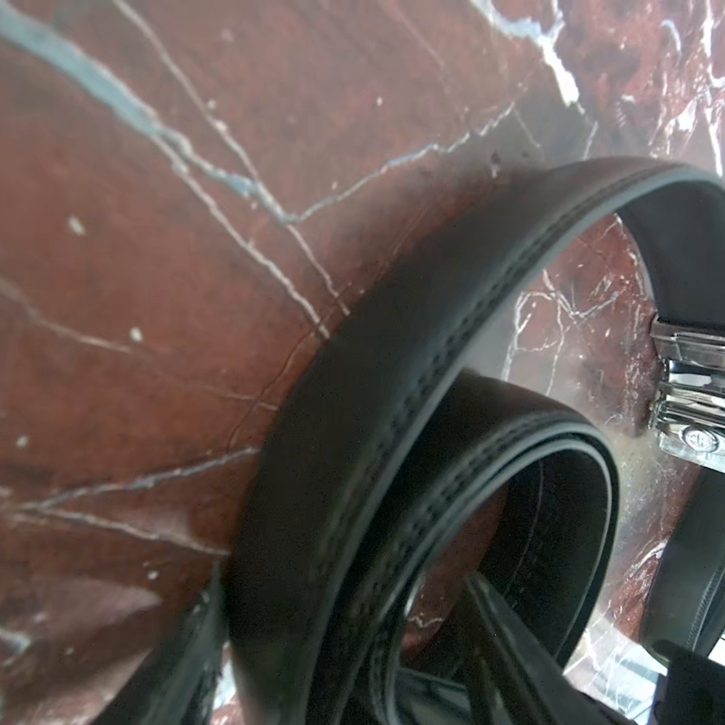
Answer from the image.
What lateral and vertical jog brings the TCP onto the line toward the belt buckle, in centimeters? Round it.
Right 17 centimetres and up 0 centimetres.

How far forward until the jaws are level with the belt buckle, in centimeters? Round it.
Approximately 10 centimetres.

